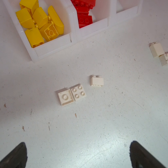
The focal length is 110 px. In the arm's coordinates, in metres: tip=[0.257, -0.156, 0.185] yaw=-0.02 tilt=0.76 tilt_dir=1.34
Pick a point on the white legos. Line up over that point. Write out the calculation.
White legos: at (69, 94)
Spot straight below the gripper: (61, 130)
Error right in the picture ≈ 0.017 m
Error up in the picture ≈ 0.080 m
Picture right, in the arm's axes = (cos(yaw), sin(yaw)) = (cos(-0.02), sin(-0.02)) = (1.000, -0.020)
Picture up, in the arm's axes = (-sin(yaw), cos(yaw)) = (0.020, 1.000)
Move = error right · picture right + error up · picture up = 0.017 · (1.000, -0.020) + 0.080 · (0.020, 1.000) = (0.019, 0.080) m
Target = tip + move = (0.257, -0.156) + (0.019, 0.080) = (0.276, -0.076) m
Length of the move = √(0.019² + 0.080²) = 0.082 m
Lined up before moving (within 0.02 m)? 0.082 ≥ 0.02, so no
